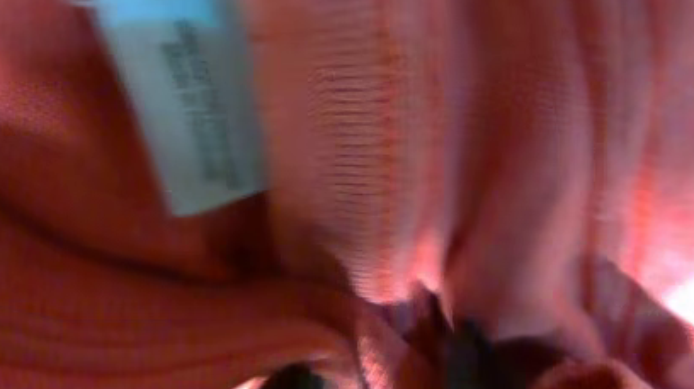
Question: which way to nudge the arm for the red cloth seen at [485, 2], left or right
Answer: right

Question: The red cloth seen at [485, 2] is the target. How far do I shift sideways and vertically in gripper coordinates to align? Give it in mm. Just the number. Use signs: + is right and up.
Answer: 18, 57

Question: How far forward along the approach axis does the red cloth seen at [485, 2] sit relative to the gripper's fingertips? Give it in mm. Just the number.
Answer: 31

